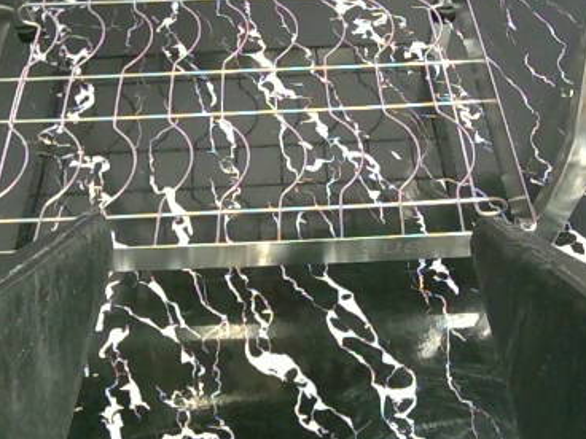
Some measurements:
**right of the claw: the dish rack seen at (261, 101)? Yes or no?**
No.

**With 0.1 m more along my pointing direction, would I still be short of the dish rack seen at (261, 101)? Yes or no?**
Yes.

